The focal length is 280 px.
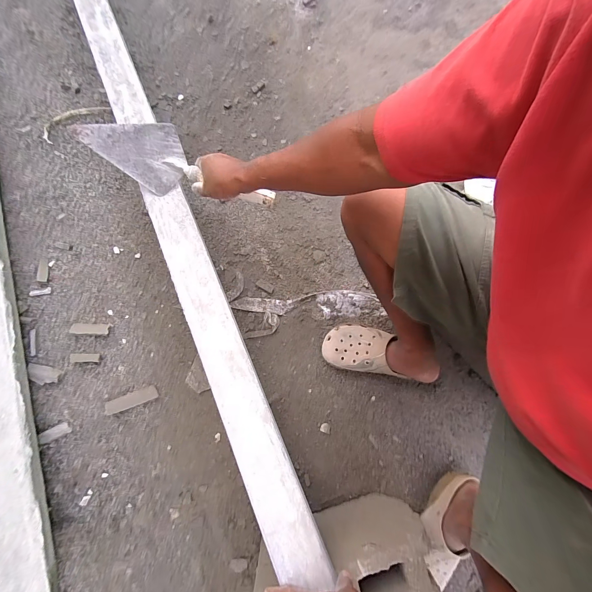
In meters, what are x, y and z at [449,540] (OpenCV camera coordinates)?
(0.314, 0.501, 0.573)

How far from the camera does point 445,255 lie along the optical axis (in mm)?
433

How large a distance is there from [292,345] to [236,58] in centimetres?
92.5

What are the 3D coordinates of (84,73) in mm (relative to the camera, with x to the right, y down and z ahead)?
(-689, -725, 912)

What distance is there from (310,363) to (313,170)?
0.474 m

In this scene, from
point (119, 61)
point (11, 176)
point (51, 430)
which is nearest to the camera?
point (51, 430)

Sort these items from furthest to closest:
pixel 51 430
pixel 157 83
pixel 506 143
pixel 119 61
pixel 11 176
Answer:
pixel 157 83 → pixel 11 176 → pixel 119 61 → pixel 51 430 → pixel 506 143

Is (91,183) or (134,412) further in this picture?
(91,183)

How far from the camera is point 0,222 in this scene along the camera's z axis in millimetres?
667

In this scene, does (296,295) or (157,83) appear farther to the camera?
(157,83)

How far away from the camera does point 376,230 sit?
1.500 feet

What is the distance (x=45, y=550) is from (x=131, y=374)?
32.6 centimetres

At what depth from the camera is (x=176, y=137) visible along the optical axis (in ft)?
1.764

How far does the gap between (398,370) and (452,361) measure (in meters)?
0.181

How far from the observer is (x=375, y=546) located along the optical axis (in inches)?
18.63

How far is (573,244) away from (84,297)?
88.2 cm

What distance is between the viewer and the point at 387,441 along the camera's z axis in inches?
26.50

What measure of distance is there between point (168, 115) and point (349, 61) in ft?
1.915

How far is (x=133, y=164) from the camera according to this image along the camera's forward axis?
53.8cm

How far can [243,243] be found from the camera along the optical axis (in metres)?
0.776

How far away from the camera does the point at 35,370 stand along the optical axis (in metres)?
0.625

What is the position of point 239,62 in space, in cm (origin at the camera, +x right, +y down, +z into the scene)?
(-18.0, -74.5, 89.6)

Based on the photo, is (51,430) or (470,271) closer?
(470,271)
